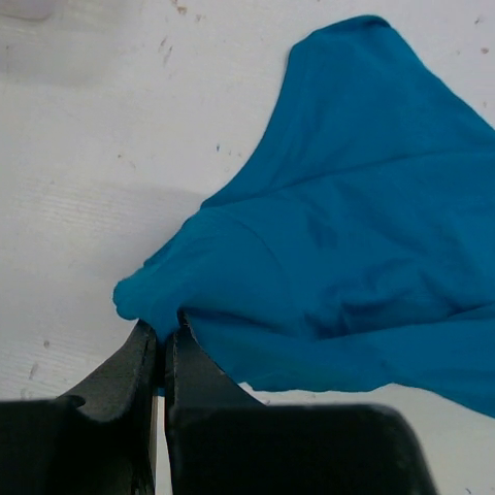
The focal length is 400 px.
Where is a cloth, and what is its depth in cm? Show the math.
Location: (347, 267)
Opposite edges: (288, 389), (485, 122)
Size in the image = sqrt((485 - 288)^2 + (389 - 122)^2) = 332 px
Physical size: about 27.5 cm
Distance = focal length * physical size / size in the image = 400 * 27.5 / 332 = 33.1 cm
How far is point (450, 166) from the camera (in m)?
0.326
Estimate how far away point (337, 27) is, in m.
0.329
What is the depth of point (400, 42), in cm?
33.1
